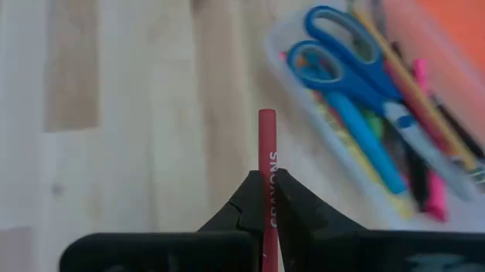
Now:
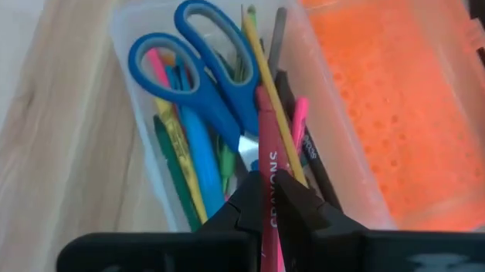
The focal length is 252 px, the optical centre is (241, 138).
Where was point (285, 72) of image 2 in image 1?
[396, 42]
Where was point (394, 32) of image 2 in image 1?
out of view
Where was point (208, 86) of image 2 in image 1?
[348, 70]
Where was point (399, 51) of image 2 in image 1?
out of view
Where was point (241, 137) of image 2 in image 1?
[384, 103]
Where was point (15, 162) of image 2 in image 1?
[220, 165]
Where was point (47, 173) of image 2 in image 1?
[243, 169]
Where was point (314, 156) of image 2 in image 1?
[441, 104]
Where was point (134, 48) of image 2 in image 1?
[289, 56]
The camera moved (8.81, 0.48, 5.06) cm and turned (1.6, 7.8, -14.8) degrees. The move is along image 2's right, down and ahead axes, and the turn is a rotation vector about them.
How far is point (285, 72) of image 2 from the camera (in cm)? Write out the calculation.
Match in image 1: (396, 42)
Lens distortion: small
With the camera's turn undone = (396, 42) rotated by (-1.6, -7.8, 14.8) degrees = (368, 92)
Parallax in x = 368 - 285 = 83 px
Pixels from centre = 368 - 241 = 127 px
Depth = (focal length · move right - pixels from centre · move ahead) / parallax = (252 · 8.81 - 127 · 5.06) / 83 = (2220.12 - 642.62) / 83 = 1577.5 / 83 = 19.0 cm
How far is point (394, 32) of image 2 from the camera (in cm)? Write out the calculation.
Match in image 1: out of view, so can't triangulate
Depth by eye ≈ 24.8 cm
